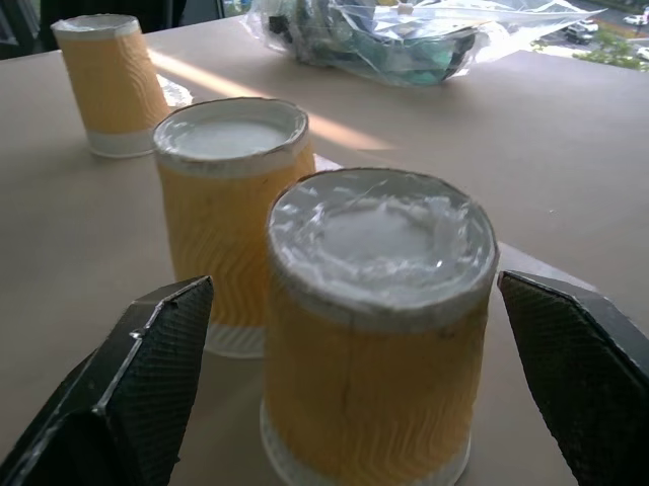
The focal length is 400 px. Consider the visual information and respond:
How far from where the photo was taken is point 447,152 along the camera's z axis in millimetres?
303

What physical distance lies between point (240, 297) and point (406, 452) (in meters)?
0.08

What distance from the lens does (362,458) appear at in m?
0.10

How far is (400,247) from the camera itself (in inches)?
3.84

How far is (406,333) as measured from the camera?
0.277ft

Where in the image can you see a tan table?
(567, 192)

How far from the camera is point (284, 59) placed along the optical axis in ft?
1.64

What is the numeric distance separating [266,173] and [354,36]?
1.098 feet

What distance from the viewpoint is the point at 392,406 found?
0.09 metres

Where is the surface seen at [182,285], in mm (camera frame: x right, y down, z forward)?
(-30, 9, 88)

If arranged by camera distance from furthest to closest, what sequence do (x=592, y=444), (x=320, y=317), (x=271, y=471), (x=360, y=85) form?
(x=360, y=85), (x=271, y=471), (x=320, y=317), (x=592, y=444)

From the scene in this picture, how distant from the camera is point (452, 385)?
0.10m

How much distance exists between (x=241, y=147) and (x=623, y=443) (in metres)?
0.12

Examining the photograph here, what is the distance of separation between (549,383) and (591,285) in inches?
5.56

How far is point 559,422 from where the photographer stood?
0.08m

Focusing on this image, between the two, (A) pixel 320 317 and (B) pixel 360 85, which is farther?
(B) pixel 360 85

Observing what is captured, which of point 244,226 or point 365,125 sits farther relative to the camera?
point 365,125

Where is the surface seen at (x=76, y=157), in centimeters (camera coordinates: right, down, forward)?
(-19.3, -6.9, 31.7)
